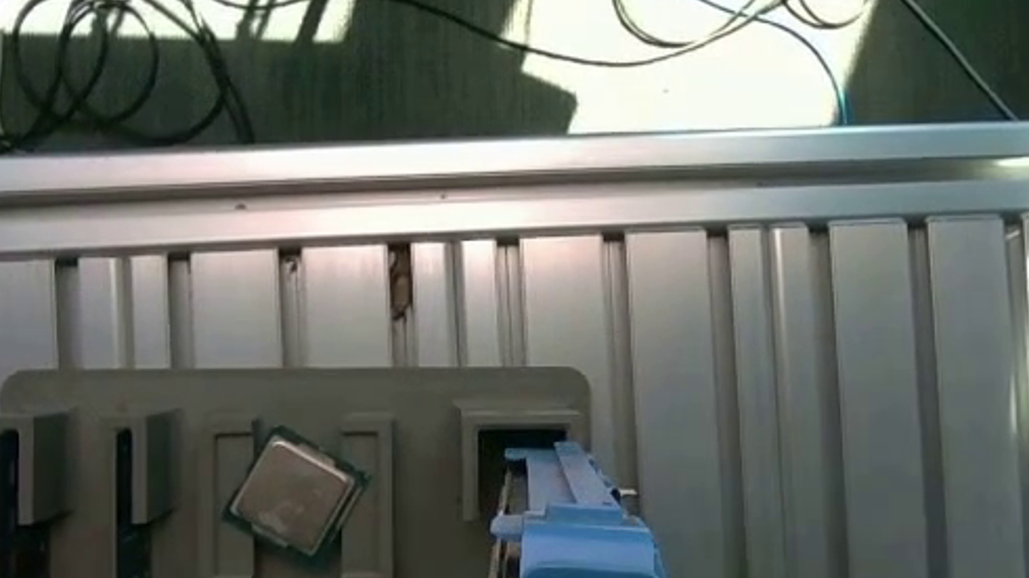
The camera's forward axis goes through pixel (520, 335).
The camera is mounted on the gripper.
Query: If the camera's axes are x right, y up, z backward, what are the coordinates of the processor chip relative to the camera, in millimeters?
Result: (-76, -54, -283)
